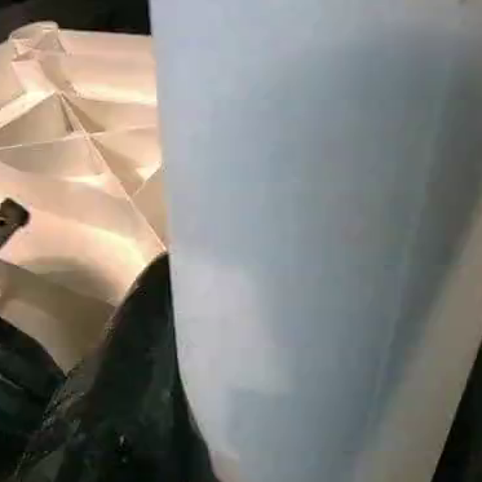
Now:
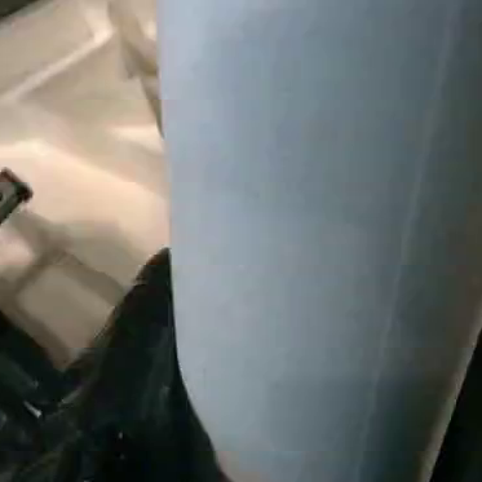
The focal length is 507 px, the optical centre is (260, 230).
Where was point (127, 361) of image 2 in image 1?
on the gripper
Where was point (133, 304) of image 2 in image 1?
on the gripper
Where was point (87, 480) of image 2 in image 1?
on the gripper
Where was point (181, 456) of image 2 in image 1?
on the gripper
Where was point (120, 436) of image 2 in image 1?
on the gripper
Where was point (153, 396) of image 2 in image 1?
on the gripper
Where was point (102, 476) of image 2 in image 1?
on the gripper
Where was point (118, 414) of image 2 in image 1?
on the gripper
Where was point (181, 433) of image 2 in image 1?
on the gripper
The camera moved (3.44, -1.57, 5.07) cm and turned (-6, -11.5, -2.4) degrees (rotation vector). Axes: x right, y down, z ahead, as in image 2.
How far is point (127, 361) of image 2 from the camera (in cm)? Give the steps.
Same point in image 1: it moves with the camera, so can't triangulate
Depth ≈ 6.7 cm
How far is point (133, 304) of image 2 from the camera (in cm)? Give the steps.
Same point in image 1: it moves with the camera, so can't triangulate
Depth ≈ 7.7 cm
